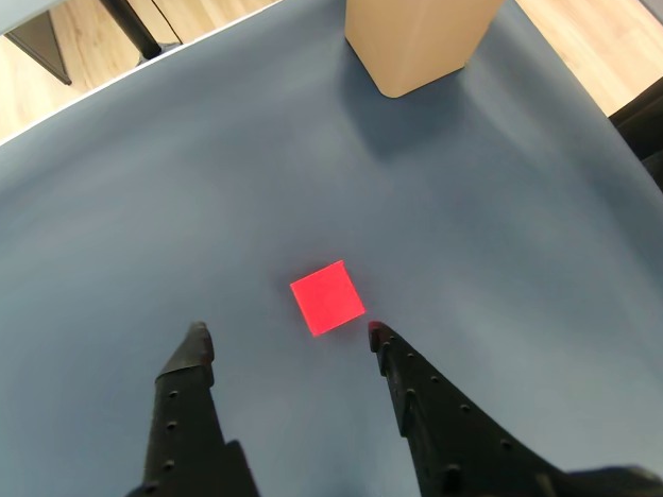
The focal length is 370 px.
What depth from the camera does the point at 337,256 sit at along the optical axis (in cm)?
23.4

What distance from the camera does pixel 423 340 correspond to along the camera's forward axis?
0.22 meters

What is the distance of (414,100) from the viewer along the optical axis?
0.26 m

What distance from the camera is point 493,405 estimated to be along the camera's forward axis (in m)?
0.21

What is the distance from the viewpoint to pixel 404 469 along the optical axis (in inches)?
8.02

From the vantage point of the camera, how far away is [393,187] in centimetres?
24.5

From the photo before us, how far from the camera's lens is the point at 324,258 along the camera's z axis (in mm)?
235

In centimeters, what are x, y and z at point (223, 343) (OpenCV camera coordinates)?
(-6.4, 5.6, 21.8)

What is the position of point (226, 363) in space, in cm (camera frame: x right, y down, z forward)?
(-6.1, 6.8, 21.5)

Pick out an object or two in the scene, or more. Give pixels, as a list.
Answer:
- dark grey mat [521, 258]
- red cube [326, 297]
- box [418, 35]

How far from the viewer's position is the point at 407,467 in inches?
8.02
